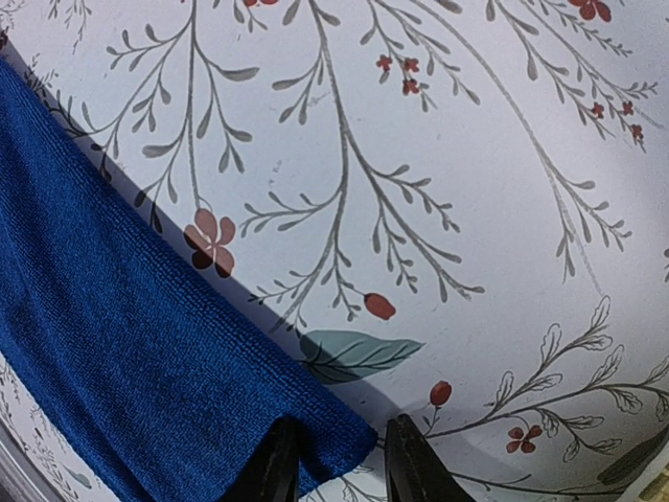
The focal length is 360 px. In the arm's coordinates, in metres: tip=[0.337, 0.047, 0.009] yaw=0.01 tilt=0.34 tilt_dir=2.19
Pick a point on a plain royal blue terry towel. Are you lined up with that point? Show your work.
Plain royal blue terry towel: at (163, 387)
Where the gripper would land: (340, 431)
Error right in the picture ~ -0.060 m
Error up in the picture ~ 0.006 m
Picture right, in the arm's axes = (cos(yaw), sin(yaw)) = (cos(0.01), sin(0.01)) = (1.000, 0.010)
Picture up, in the arm's axes = (-sin(yaw), cos(yaw)) = (-0.010, 1.000)
Move = error right * picture right + error up * picture up = -0.060 * (1.000, 0.010) + 0.006 * (-0.010, 1.000) = (-0.060, 0.005) m
New position = tip + move = (0.337, 0.047) + (-0.060, 0.005) = (0.277, 0.052) m
Length of the move = sqrt((-0.060)**2 + 0.005**2) = 0.060 m
Lined up (within 0.02 m)? 0.060 >= 0.02, so no
